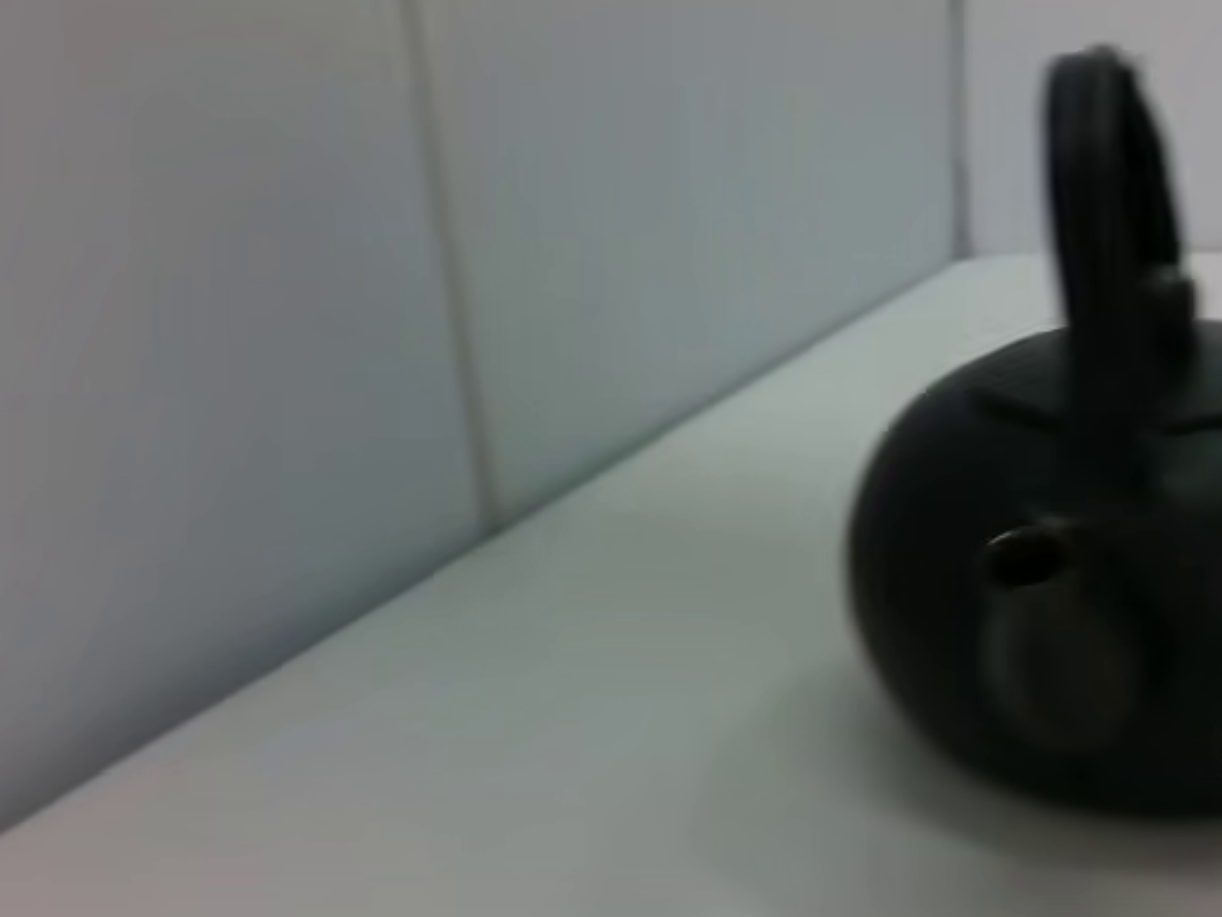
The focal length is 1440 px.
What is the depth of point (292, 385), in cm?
44.6
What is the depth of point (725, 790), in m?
0.347
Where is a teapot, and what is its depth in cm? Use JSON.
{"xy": [1097, 524], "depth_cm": 27.8}
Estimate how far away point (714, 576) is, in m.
0.463
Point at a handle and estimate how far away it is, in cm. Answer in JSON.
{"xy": [1130, 292], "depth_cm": 27.6}
